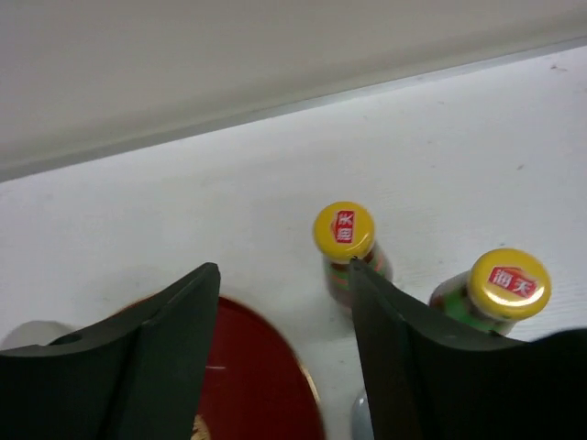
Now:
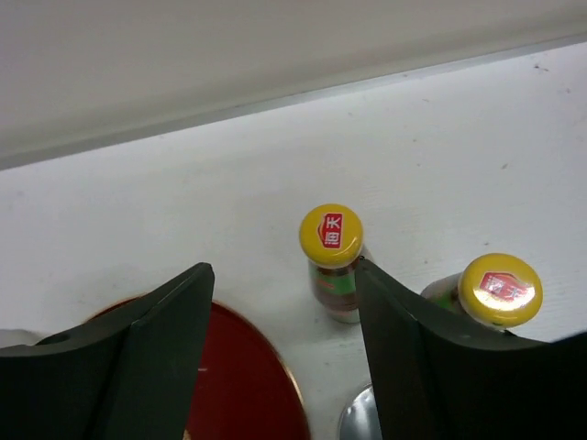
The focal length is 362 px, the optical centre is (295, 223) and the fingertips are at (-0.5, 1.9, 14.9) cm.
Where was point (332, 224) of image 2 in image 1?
[345, 220]
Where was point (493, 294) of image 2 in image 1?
[502, 288]
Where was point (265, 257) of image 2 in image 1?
[281, 256]
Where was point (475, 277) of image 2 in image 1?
[483, 272]
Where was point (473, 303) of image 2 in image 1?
[482, 298]
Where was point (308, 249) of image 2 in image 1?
[322, 245]
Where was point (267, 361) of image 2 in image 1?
[283, 359]
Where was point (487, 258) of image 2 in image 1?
[495, 252]
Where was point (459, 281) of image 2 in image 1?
[469, 277]
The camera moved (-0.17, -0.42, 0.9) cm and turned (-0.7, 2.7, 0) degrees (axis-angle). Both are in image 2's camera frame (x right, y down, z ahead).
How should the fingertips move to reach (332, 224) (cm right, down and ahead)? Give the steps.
Match in image 1: (345, 220)
Lens distortion: small
Without the rotation = (345, 220) rotated by (0.7, -2.7, 0) degrees = (328, 216)
Shift in y = 216 − 224 = -8 px, too small to triangulate
Depth ≈ 18.7 cm
Right of the camera = (x − centre x) × depth ÷ focal length = (332 − 295) × 18.7 ÷ 362 = 1.9 cm
Down from the camera = (y − centre y) × depth ÷ focal length = (224 − 223) × 18.7 ÷ 362 = 0.1 cm
From the fingertips = (right, down, depth) − fingertips = (1.9, 0.1, 18.7) − (-0.5, 1.9, 14.9) = (2.4, -1.8, 3.8) cm
Would the fingertips close on that exact spot? no
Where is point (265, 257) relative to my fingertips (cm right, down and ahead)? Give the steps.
Match in image 1: (281, 256)
Lens distortion: small
Without the rotation = (281, 256) rotated by (0.7, -2.7, 0) degrees = (264, 252)
Shift in y = 252 − 257 = -5 px, too small to triangulate
Depth ≈ 38.8 cm
Right of the camera = (x − centre x) × depth ÷ focal length = (265 − 295) × 38.8 ÷ 362 = -3.2 cm
Down from the camera = (y − centre y) × depth ÷ focal length = (257 − 223) × 38.8 ÷ 362 = 3.6 cm
From the fingertips = (right, down, depth) − fingertips = (-3.2, 3.6, 38.8) − (-0.5, 1.9, 14.9) = (-2.7, 1.7, 23.9) cm
Would the fingertips close on that exact spot? no
